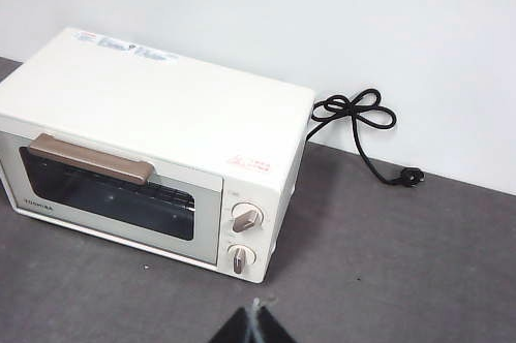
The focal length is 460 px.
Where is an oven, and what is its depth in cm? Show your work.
Location: (163, 96)
Edge pixels: (109, 240), (159, 51)
Apparent size = √((159 - 109)² + (240 - 51)²) = 196 px
Actual size ≈ 26.8 cm
Distance = focal length · actual size / apparent size = 460 · 26.8 / 196 = 62.9 cm
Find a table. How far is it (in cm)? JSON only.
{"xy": [412, 281], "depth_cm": 69.3}
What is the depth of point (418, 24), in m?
0.70
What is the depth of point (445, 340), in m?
0.63
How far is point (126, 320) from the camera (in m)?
0.59
